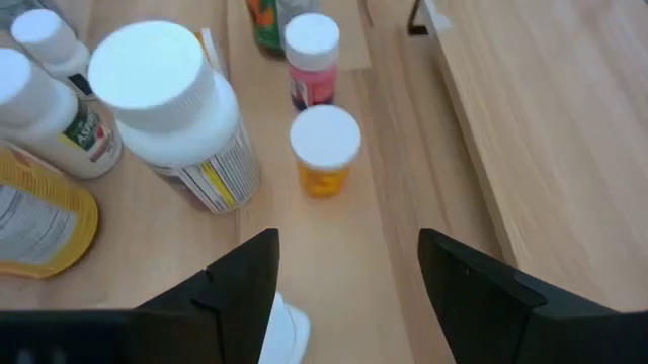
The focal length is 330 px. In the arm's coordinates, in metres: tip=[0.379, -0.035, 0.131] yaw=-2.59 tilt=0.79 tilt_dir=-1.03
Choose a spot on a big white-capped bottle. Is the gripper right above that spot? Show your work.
Big white-capped bottle: at (167, 112)
Where the gripper would land: (334, 291)
Error right in the picture ≈ -0.080 m
Error up in the picture ≈ 0.060 m
Picture right, in the arm's axes = (cos(yaw), sin(yaw)) = (cos(-2.59), sin(-2.59)) = (-0.852, -0.524)
Picture up, in the arm's axes = (-sin(yaw), cos(yaw)) = (0.524, -0.852)
Move = error right × picture right + error up × picture up = -0.080 × (-0.852, -0.524) + 0.060 × (0.524, -0.852) = (0.100, -0.009) m
New position = tip + move = (0.379, -0.035) + (0.100, -0.009) = (0.479, -0.044) m
Length of the move = √(0.100² + (-0.009)²) = 0.100 m
Lined up (within 0.02 m)? 0.100 ≥ 0.02, so no
